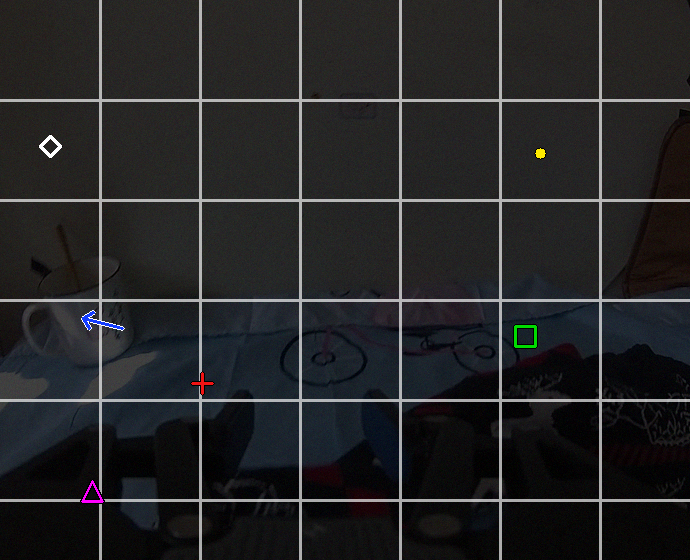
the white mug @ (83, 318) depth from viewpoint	33.4 cm
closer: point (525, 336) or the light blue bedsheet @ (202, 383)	The light blue bedsheet @ (202, 383)
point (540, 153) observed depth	39.5 cm
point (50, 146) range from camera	34.9 cm
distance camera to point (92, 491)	5.9 cm
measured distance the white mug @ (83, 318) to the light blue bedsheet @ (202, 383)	13.2 cm
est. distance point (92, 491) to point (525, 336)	40.5 cm
